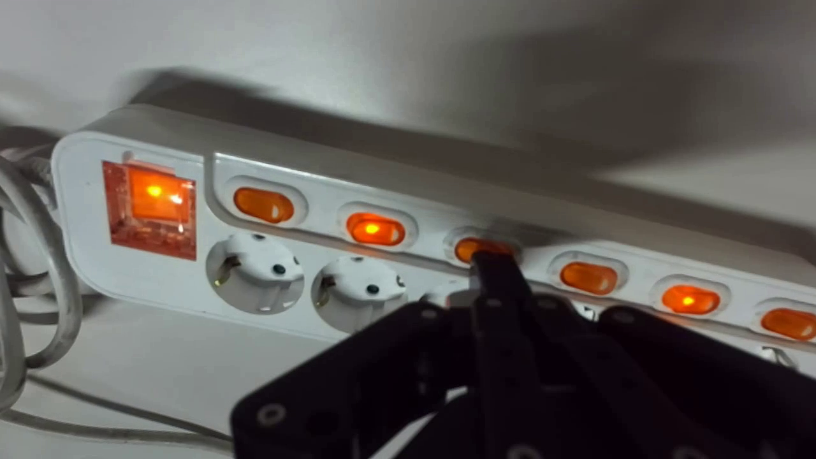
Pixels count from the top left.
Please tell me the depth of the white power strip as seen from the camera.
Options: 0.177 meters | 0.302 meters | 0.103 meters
0.177 meters
